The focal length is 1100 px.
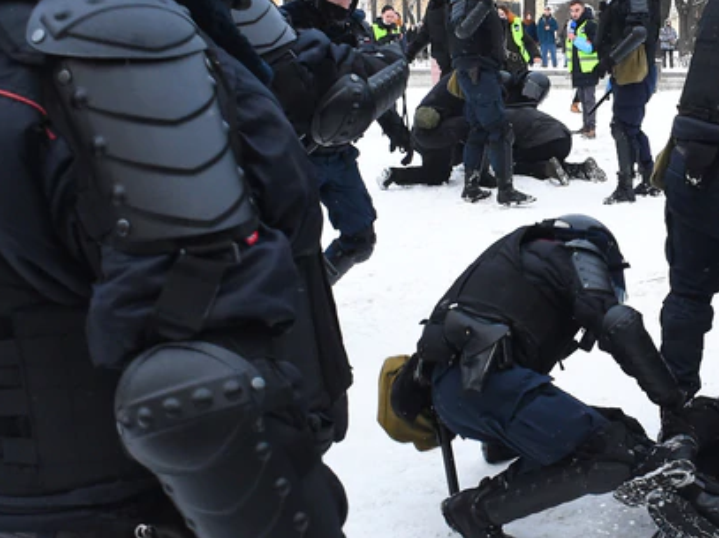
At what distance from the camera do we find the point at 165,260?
128 centimetres

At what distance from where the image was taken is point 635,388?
5040mm

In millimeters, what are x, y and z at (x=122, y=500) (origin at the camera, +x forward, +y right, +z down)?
(1496, -309, 306)

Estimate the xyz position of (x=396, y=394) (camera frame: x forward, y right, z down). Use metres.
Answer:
(3.88, 0.13, 0.44)

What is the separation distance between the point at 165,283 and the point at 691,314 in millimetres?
3443

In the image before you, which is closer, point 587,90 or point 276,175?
point 276,175

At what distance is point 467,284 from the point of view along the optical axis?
3.65 metres

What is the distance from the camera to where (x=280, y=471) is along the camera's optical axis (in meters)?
1.32

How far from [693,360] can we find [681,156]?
2.82ft

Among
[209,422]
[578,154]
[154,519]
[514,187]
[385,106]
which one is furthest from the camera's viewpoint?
[578,154]

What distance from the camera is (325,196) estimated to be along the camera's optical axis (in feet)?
19.3

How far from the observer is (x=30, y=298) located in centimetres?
140

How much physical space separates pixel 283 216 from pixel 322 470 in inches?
13.0

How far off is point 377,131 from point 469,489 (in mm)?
10855

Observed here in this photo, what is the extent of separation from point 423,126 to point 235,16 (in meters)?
7.33

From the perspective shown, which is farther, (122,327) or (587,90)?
(587,90)

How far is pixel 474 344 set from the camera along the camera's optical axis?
3.46 metres

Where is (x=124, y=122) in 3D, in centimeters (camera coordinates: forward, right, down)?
(126, -26, -16)

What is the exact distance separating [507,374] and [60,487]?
7.22 feet

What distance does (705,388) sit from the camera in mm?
5021

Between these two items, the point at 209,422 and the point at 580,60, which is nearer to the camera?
the point at 209,422

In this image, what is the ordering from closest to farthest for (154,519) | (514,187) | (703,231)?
(154,519) < (703,231) < (514,187)

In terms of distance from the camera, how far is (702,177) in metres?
4.07
